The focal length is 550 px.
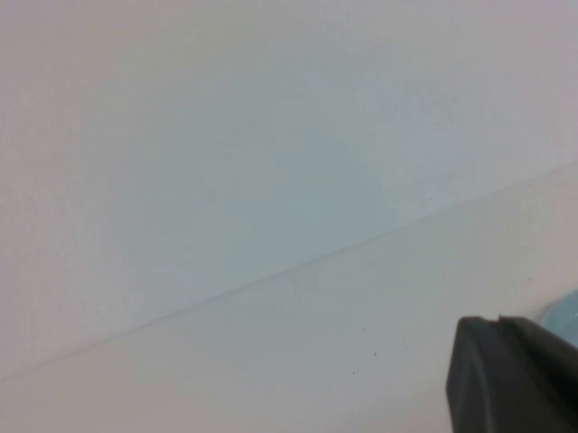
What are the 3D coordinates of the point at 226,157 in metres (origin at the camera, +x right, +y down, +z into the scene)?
(-0.052, -0.051, 0.437)

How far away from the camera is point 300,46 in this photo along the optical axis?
0.413 metres

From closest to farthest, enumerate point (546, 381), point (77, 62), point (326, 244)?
1. point (546, 381)
2. point (77, 62)
3. point (326, 244)

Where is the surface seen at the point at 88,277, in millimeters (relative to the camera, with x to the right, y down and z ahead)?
(-165, 45, 452)

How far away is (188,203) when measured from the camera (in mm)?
446

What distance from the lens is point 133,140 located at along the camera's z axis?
1.351 feet

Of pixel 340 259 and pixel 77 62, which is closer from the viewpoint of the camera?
pixel 77 62

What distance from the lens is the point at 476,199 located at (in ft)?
1.722

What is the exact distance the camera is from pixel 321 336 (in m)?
0.434

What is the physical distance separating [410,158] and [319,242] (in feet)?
0.359

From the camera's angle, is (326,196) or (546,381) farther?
(326,196)

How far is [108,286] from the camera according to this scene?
46.0cm

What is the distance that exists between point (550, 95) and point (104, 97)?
0.377 metres

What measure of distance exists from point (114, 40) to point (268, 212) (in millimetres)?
179

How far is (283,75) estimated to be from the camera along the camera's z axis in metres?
0.420

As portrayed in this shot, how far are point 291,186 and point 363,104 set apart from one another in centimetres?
9.0

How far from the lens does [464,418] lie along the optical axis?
0.106m
